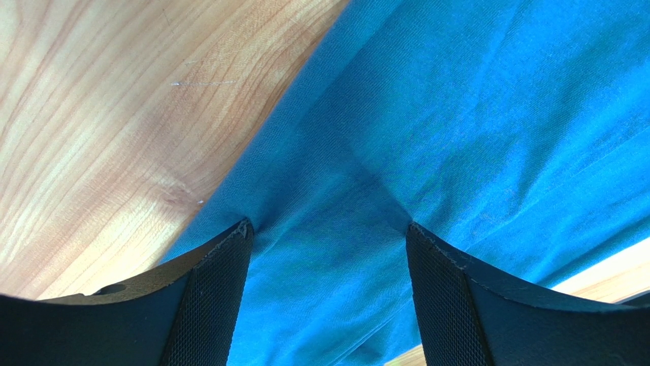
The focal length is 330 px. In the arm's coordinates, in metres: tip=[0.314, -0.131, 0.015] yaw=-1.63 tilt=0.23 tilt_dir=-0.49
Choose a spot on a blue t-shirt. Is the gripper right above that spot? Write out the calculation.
Blue t-shirt: pixel (457, 115)
Going straight down, the gripper lands at: (327, 224)
Offset right in the image ~ 0.049 m
Offset up in the image ~ 0.052 m
Image right, in the arm's axes = (cos(yaw), sin(yaw)) = (cos(-1.63), sin(-1.63)) = (-0.059, -0.998)
Image up, in the arm's axes = (-sin(yaw), cos(yaw)) = (0.998, -0.059)
Move = offset right * image right + offset up * image up = 0.049 * (-0.059, -0.998) + 0.052 * (0.998, -0.059) = (0.049, -0.052) m
Target = tip + move = (0.314, -0.131) + (0.049, -0.052) = (0.363, -0.183) m
Length of the move = sqrt(0.049**2 + (-0.052)**2) = 0.071 m
Lined up (within 0.02 m)? 0.071 >= 0.02, so no
